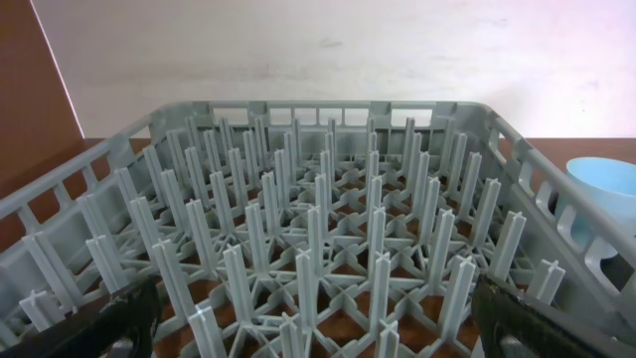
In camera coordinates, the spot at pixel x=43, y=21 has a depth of 21.9 inches.
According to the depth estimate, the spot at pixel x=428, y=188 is 12.4 inches from the camera.
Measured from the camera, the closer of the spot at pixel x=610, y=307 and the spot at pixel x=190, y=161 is the spot at pixel x=610, y=307.
